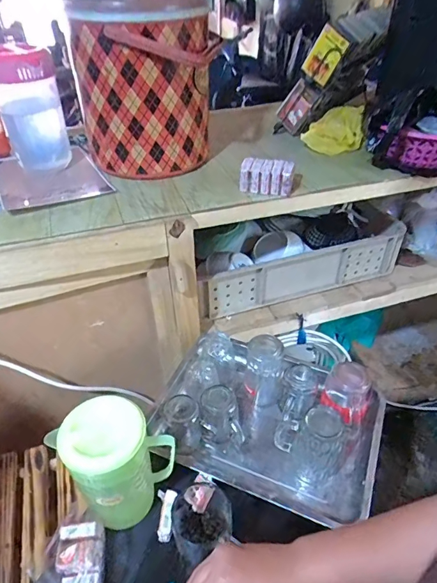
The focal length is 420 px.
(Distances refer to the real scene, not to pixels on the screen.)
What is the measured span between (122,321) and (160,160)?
0.353 meters

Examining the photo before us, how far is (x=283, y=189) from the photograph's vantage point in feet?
2.679

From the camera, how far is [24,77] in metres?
0.795

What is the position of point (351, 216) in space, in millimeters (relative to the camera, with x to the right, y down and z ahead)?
(391, -220, 1220)

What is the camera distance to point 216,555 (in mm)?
408

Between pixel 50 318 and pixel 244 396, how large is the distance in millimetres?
420

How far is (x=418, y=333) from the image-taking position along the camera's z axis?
1.624 m

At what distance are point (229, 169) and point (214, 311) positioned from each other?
13.14 inches

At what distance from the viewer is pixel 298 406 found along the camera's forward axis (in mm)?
759

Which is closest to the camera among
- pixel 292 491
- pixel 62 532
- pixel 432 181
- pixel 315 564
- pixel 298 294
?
pixel 315 564

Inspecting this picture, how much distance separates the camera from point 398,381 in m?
1.484

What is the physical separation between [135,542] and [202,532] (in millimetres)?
110

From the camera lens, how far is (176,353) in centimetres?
98.4

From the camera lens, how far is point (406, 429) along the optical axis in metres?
1.488

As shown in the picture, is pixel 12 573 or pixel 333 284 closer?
pixel 12 573

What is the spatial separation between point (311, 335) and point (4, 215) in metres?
0.755

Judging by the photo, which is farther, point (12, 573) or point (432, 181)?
point (432, 181)

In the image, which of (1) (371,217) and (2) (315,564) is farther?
(1) (371,217)

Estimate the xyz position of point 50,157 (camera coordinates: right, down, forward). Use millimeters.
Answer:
(-370, -295, 917)

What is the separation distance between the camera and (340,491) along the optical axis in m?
0.661

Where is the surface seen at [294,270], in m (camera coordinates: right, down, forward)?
(0.188, -0.052, 1.033)

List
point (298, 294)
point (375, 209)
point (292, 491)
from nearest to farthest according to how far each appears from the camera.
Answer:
point (292, 491)
point (298, 294)
point (375, 209)

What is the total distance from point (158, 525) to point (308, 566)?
0.297 metres
